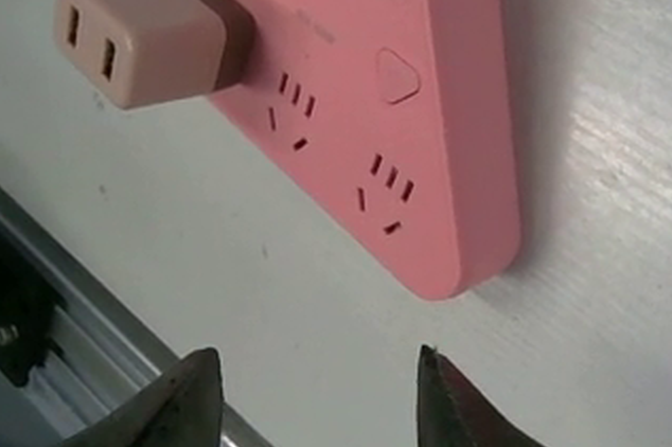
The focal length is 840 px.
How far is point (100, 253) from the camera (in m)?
0.398
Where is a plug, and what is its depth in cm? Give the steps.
Location: (151, 34)
Edges: (59, 47), (252, 19)
Apparent size = √((252 - 59)² + (47 - 19)²) = 195 px
Actual size ≈ 5.8 cm
Depth = focal length · actual size / apparent size = 840 · 5.8 / 195 = 25.0 cm
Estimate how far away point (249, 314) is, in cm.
34.0
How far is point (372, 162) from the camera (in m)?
0.241
